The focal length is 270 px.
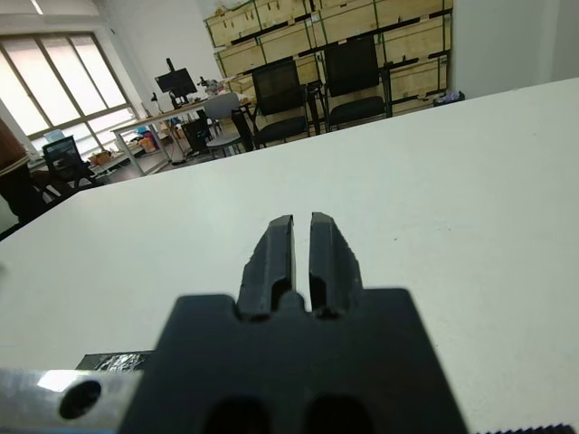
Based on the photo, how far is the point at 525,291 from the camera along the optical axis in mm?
176

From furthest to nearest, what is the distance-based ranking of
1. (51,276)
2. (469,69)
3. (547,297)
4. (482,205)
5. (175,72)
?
1. (175,72)
2. (469,69)
3. (51,276)
4. (482,205)
5. (547,297)

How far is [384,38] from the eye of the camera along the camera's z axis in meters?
2.161

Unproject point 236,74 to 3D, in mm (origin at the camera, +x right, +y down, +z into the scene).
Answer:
(-644, -1626, 2765)

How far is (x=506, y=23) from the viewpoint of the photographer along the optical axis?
182.5 centimetres

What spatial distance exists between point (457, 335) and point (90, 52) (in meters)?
5.836

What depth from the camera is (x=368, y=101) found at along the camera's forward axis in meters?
2.169

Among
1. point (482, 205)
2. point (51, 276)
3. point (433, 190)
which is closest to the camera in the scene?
point (482, 205)

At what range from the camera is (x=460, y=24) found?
193.0cm

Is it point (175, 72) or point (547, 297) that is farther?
point (175, 72)

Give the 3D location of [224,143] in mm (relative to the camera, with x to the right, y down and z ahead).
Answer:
(-631, -756, 2283)

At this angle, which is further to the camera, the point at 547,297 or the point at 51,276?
the point at 51,276

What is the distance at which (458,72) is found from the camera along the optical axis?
2.100m

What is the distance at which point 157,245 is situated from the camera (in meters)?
0.366

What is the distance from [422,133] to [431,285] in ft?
1.108

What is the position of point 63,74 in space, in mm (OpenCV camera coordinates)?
(-3359, -2251, 3720)

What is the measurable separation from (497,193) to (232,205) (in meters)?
0.331

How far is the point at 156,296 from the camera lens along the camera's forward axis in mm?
276

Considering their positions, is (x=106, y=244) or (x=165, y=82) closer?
(x=106, y=244)

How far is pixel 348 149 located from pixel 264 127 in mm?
2180

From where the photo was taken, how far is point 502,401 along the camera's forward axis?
0.432 feet

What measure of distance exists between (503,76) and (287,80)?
5.535ft

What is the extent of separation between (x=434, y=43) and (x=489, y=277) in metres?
2.623
